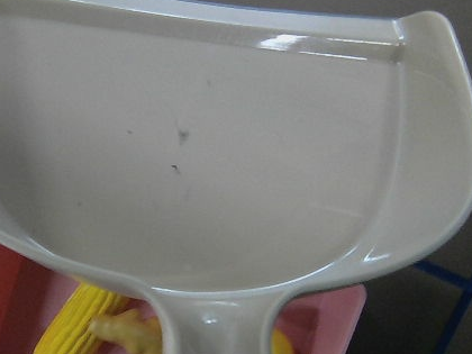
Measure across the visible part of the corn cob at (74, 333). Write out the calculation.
Physical size ≈ 5.1 cm
Edges: (53, 319), (97, 348)
Apparent size = √((97 − 53)² + (348 − 319)²) = 53 px
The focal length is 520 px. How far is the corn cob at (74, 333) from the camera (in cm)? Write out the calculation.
Distance from the camera = focal length × physical size ÷ apparent size = 520 × 5.1 ÷ 53 = 50.0 cm
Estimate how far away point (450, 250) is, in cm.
47.9
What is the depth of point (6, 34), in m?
0.246
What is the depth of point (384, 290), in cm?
48.9
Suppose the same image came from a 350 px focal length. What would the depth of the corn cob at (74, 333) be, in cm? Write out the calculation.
Distance from the camera = focal length × physical size ÷ apparent size = 350 × 5.1 ÷ 53 = 33.7 cm
